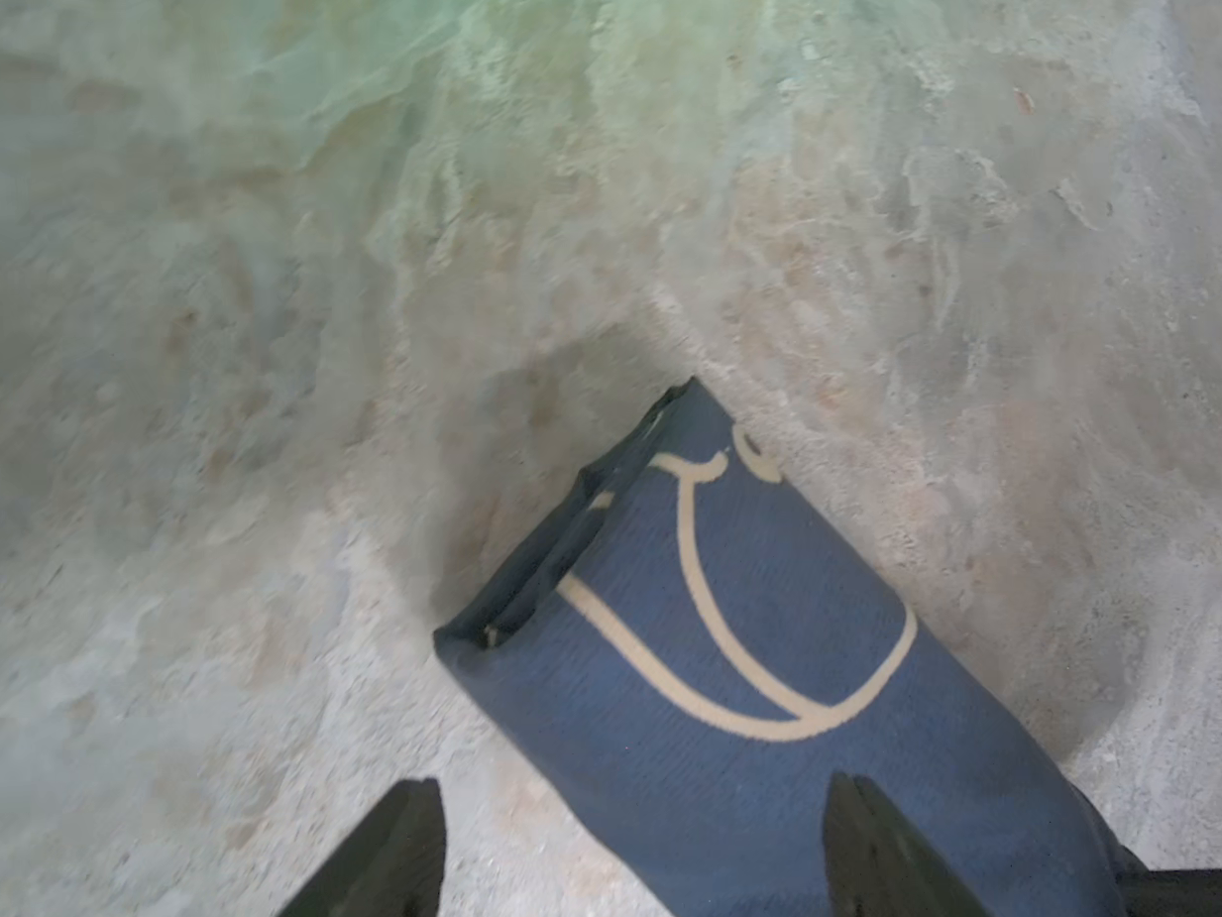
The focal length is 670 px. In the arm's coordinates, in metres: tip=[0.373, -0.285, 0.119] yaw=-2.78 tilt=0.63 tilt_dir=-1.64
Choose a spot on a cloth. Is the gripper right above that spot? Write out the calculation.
Cloth: pixel (688, 650)
Where the gripper would land: (575, 664)
Offset right in the picture: about 0.028 m
Offset up in the picture: about 0.001 m
Picture right, in the arm's axes = (cos(yaw), sin(yaw)) = (cos(-2.78), sin(-2.78)) = (-0.935, -0.354)
Picture up, in the arm's axes = (-sin(yaw), cos(yaw)) = (0.354, -0.935)
Move = offset right * picture right + offset up * picture up = 0.028 * (-0.935, -0.354) + 0.001 * (0.354, -0.935) = (-0.026, -0.011) m
New position = tip + move = (0.373, -0.285) + (-0.026, -0.011) = (0.347, -0.296) m
Distance to move = sqrt((-0.026)^2 + (-0.011)^2) = 0.028 m
Lined up (within 0.02 m)? 0.028 >= 0.02, so no
